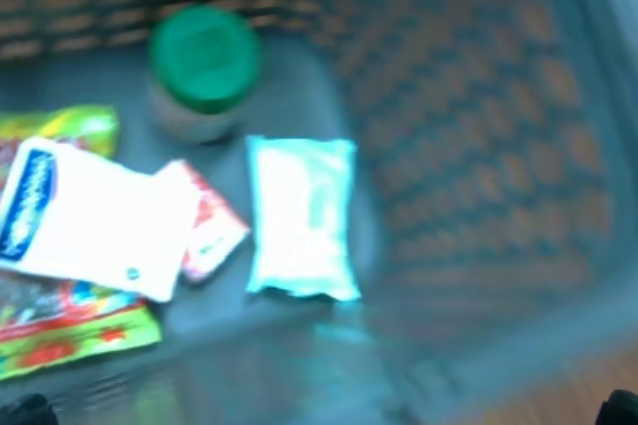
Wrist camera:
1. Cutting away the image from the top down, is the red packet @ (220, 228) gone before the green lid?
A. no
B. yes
A.
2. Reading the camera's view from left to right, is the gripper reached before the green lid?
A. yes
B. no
B.
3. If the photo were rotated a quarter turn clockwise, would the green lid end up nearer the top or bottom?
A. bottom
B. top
B.
